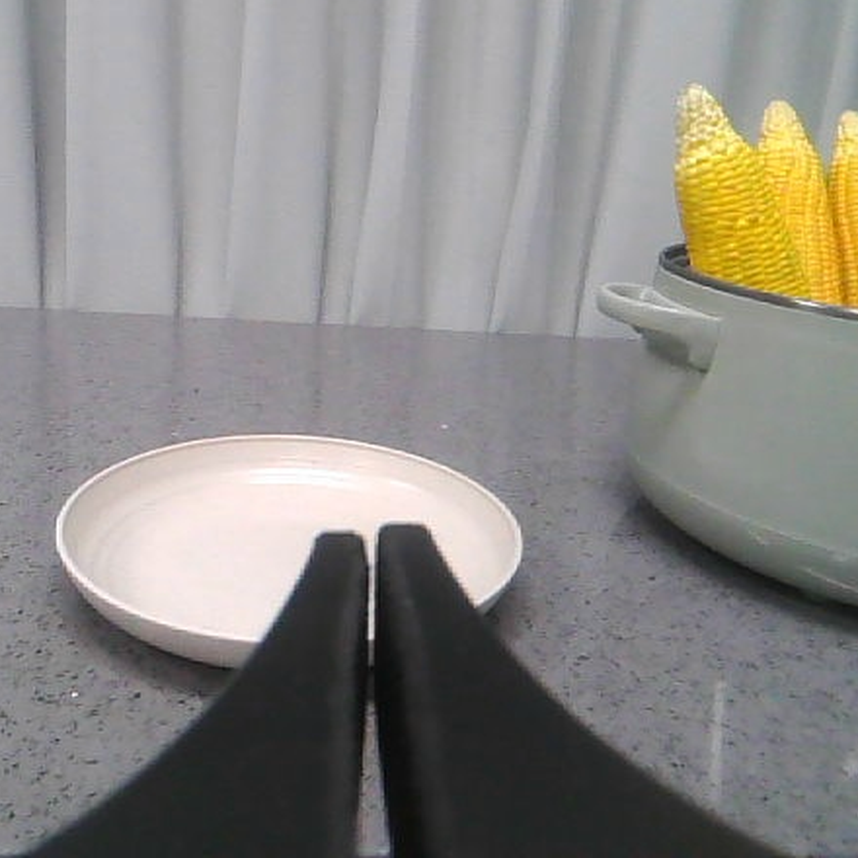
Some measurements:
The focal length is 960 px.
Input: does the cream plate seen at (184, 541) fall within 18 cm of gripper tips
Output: Nope.
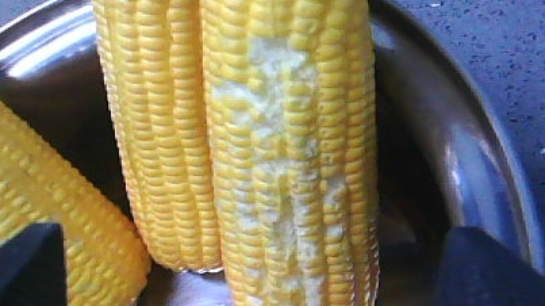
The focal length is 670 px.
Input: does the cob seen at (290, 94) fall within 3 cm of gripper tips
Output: Nope.
